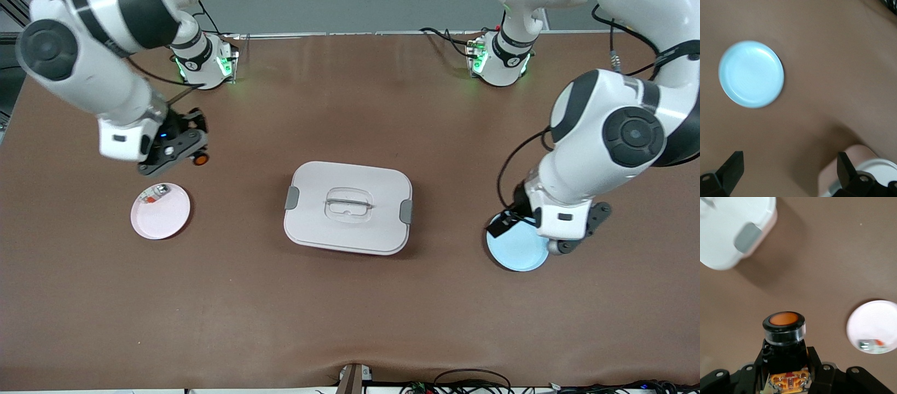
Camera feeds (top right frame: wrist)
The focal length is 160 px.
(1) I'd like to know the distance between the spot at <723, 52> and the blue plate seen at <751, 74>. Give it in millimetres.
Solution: 102 mm
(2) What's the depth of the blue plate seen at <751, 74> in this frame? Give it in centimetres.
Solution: 46.6 cm
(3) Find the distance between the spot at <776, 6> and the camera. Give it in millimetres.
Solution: 441 mm
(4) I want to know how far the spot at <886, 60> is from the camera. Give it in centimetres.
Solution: 45.3 cm
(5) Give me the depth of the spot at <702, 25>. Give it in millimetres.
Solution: 456 mm
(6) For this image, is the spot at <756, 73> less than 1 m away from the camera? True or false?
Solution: true
